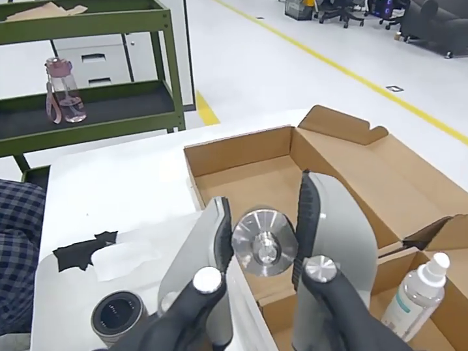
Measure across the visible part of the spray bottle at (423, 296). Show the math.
Real size ~ 4.2 cm
Edge pixels: (402, 281), (437, 306)
Size in pixels = sqrt((437 - 402)**2 + (306 - 281)**2) = 43 px
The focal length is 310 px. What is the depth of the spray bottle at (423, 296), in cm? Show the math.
Distance = focal length * real size / size in pixels = 310 * 4.2 / 43 = 30.3 cm
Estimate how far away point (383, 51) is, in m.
3.331
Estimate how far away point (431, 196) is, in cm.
57.6
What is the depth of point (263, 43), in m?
3.283
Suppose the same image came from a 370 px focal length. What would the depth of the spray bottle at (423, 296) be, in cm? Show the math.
Distance = focal length * real size / size in pixels = 370 * 4.2 / 43 = 36.1 cm
